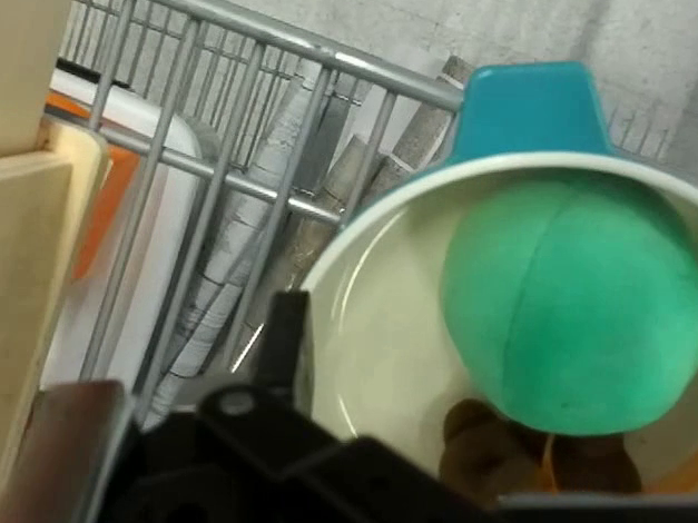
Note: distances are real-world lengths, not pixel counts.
> Tell me how far it is between the spot at pixel column 323, row 494 and the spot at pixel column 284, row 92. Answer in a sentence.
In the real scene, the spot at pixel column 323, row 494 and the spot at pixel column 284, row 92 are separated by 29.9 inches, point to point.
> Tell me how far it is between the spot at pixel column 474, row 151 and the spot at pixel column 88, row 296. Answer in a sentence.
In the real scene, the spot at pixel column 474, row 151 and the spot at pixel column 88, row 296 are separated by 23.0 inches, point to point.
> Tell me how far it is between the spot at pixel column 117, row 352 and the spot at pixel column 365, row 62. Answer in a sentence.
In the real scene, the spot at pixel column 117, row 352 and the spot at pixel column 365, row 62 are separated by 22.3 inches, point to point.
> the depth at the spot at pixel column 117, row 352? Answer in a sentence.
The camera's distance to the spot at pixel column 117, row 352 comes out to 28.9 inches.
> Tell me how far into the scene the spot at pixel column 323, row 494 sits, measured from the camera. Answer in a sentence.
From the viewpoint of this photo, the spot at pixel column 323, row 494 is 3.6 inches away.
> Determine whether the spot at pixel column 474, row 151 is positioned at a distance of less than 5 inches from the camera.
Nope.
> How far does the spot at pixel column 284, row 92 lie from the point of view of this shot? Answer in a sentence.
In this image, the depth of the spot at pixel column 284, row 92 is roughly 32.4 inches.
> closer one? the spot at pixel column 88, row 296 / the spot at pixel column 657, row 385
Answer in a sentence.
Comparing the spot at pixel column 88, row 296 with the spot at pixel column 657, row 385, the nearer to the camera is the spot at pixel column 657, row 385.
